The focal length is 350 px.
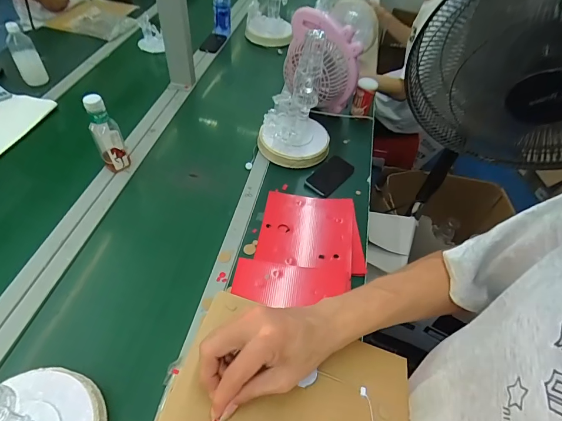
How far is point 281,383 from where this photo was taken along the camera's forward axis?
0.956ft

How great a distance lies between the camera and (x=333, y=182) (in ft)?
3.193

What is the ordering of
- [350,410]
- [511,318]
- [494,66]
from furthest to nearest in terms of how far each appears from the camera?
[494,66]
[350,410]
[511,318]

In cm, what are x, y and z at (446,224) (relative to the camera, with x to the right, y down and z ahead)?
(70.6, 5.9, 147.8)

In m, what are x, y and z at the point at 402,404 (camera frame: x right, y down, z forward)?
(0.121, 0.193, 0.345)

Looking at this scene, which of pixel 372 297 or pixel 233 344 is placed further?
pixel 372 297

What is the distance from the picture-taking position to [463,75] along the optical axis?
0.577m

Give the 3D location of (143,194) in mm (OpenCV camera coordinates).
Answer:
(-387, -45, 973)

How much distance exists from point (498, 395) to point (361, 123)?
3.508ft

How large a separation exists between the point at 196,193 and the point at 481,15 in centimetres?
77.8

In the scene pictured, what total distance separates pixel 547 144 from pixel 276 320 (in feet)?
2.257

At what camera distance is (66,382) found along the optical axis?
572 millimetres

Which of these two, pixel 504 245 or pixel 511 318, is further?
pixel 504 245

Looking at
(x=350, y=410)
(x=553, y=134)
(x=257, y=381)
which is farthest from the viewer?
(x=553, y=134)

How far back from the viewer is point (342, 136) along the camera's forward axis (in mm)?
1232

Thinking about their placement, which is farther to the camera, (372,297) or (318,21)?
(318,21)

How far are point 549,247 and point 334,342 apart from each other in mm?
200

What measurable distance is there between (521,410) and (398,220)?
86.9 cm

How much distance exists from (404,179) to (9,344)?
1302mm

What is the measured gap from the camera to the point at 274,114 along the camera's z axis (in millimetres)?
1043

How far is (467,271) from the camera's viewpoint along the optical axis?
35.4cm

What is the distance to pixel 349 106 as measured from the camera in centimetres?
114.9

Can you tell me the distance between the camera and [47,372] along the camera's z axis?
1.913ft
